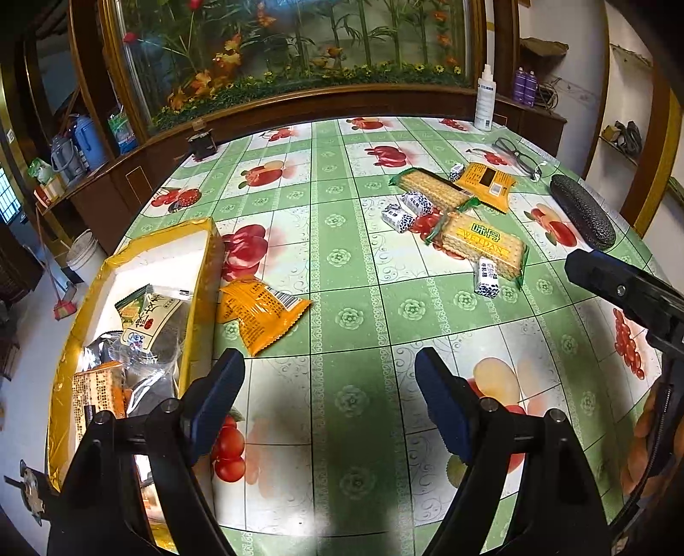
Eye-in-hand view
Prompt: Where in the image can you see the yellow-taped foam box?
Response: (201, 282)

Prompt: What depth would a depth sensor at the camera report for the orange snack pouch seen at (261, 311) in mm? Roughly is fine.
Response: Roughly 200 millimeters.

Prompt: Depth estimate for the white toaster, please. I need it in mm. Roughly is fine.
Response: No white toaster in view.

